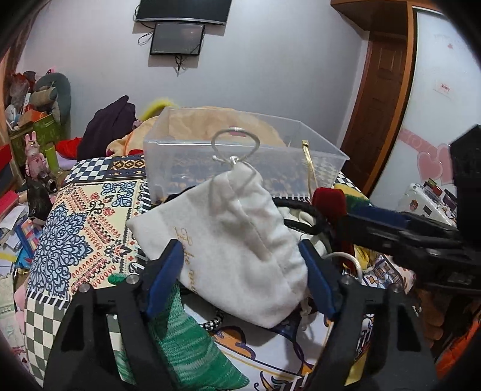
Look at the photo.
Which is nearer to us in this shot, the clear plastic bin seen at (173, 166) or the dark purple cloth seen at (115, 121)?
the clear plastic bin
